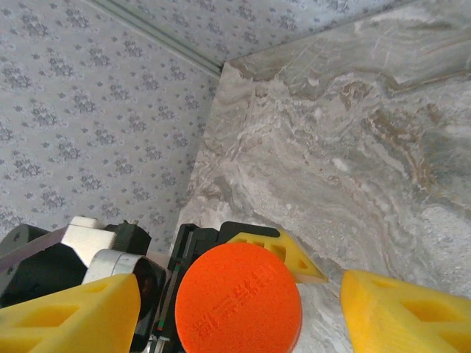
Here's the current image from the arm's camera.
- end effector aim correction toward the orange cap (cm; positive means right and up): [0.0, -1.7]
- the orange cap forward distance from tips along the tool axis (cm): 0.7
